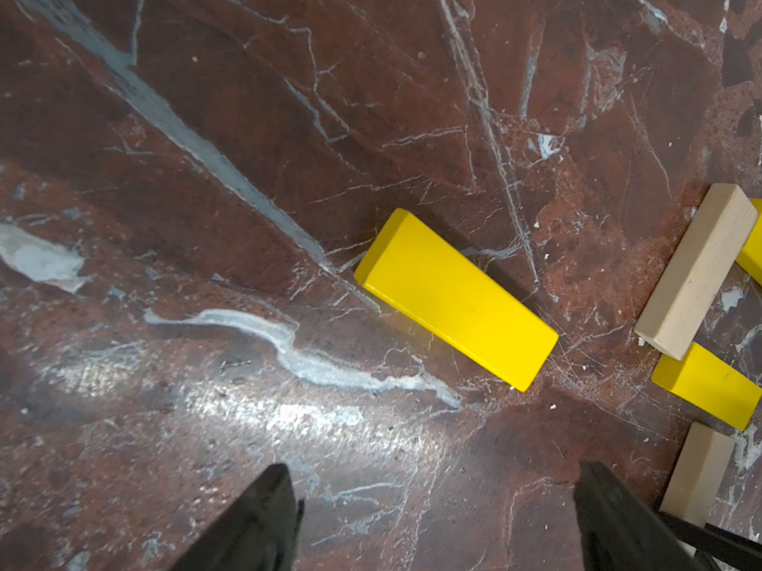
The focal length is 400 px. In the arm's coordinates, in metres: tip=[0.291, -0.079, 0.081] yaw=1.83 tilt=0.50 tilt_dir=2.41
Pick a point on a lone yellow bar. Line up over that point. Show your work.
Lone yellow bar: at (456, 300)
Spot straight below the gripper: (362, 359)
Error right in the picture ≈ 0.033 m
Error up in the picture ≈ 0.024 m
Picture right, in the arm's axes = (cos(yaw), sin(yaw)) = (cos(1.83), sin(1.83)) = (-0.256, 0.967)
Picture up, in the arm's axes = (-sin(yaw), cos(yaw)) = (-0.967, -0.256)
Move = error right * picture right + error up * picture up = 0.033 * (-0.256, 0.967) + 0.024 * (-0.967, -0.256) = (-0.032, 0.026) m
New position = tip + move = (0.291, -0.079) + (-0.032, 0.026) = (0.259, -0.053) m
Distance to move = sqrt((-0.032)^2 + 0.026^2) = 0.041 m
Lined up already (within 0.02 m)? 0.041 >= 0.02, so no
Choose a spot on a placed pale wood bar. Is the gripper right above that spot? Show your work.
Placed pale wood bar: at (694, 269)
Spot straight below the gripper: (362, 359)
Error right in the picture ≈ 0.173 m
Error up in the picture ≈ 0.023 m
Picture right, in the arm's axes = (cos(yaw), sin(yaw)) = (cos(1.83), sin(1.83)) = (-0.256, 0.967)
Picture up, in the arm's axes = (-sin(yaw), cos(yaw)) = (-0.967, -0.256)
Move = error right * picture right + error up * picture up = 0.173 * (-0.256, 0.967) + 0.023 * (-0.967, -0.256) = (-0.067, 0.161) m
New position = tip + move = (0.291, -0.079) + (-0.067, 0.161) = (0.224, 0.082) m
Distance to move = sqrt((-0.067)^2 + 0.161^2) = 0.174 m
Lined up (within 0.02 m)? 0.174 >= 0.02, so no
